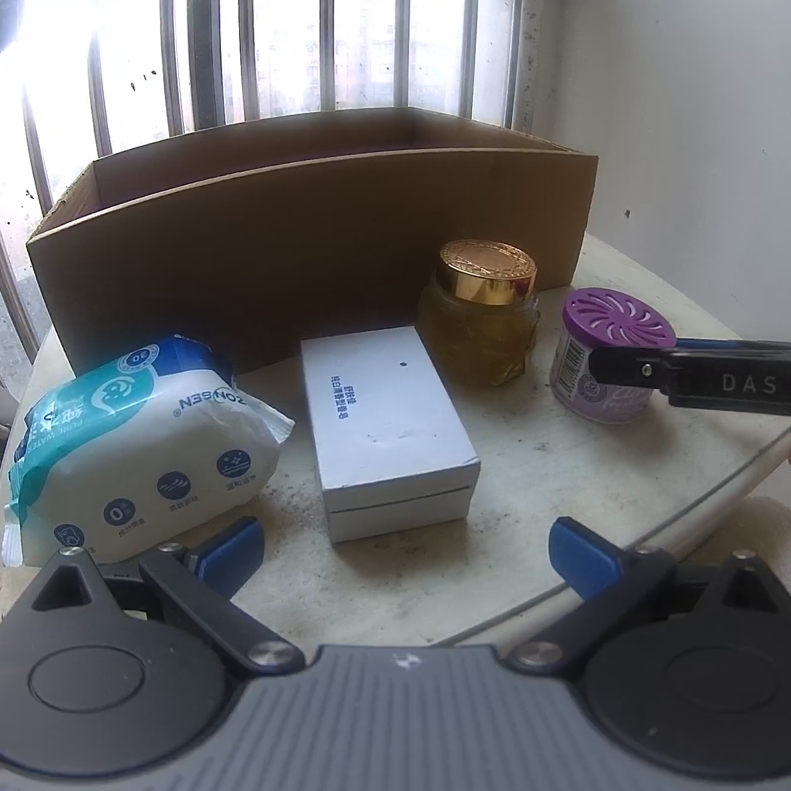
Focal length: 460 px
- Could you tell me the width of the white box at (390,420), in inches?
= 2.5
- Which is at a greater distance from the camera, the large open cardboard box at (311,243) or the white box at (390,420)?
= large open cardboard box
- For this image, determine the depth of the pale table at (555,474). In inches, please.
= 9.0
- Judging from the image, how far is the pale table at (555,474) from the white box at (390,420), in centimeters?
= 9.4
